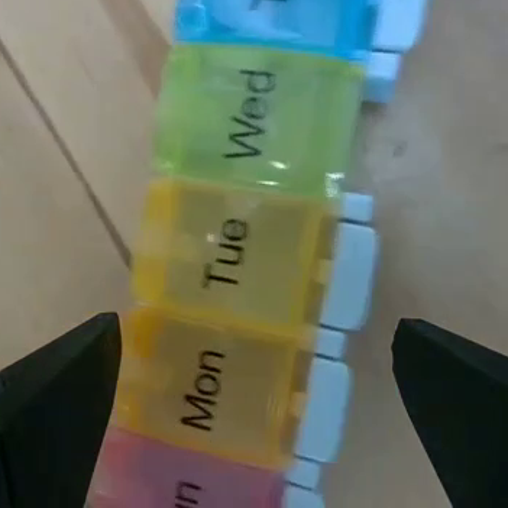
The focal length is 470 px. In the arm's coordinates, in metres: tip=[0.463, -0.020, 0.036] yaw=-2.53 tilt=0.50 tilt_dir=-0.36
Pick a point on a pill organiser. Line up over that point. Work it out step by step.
Pill organiser: pixel (245, 277)
Going straight down, the gripper lands at: (257, 334)
Gap right in the picture ≈ -0.001 m
Gap up in the picture ≈ 0.013 m
Picture right, in the arm's axes = (cos(yaw), sin(yaw)) = (cos(-2.53), sin(-2.53)) = (-0.819, -0.574)
Picture up, in the arm's axes = (-sin(yaw), cos(yaw)) = (0.574, -0.819)
Move = gap right × picture right + gap up × picture up = -0.001 × (-0.819, -0.574) + 0.013 × (0.574, -0.819) = (0.008, -0.010) m
New position = tip + move = (0.463, -0.020) + (0.008, -0.010) = (0.471, -0.030) m
Length of the move = √(0.008² + (-0.010)²) = 0.013 m
Lined up before moving (within 0.02 m)? 0.013 < 0.02, so yes
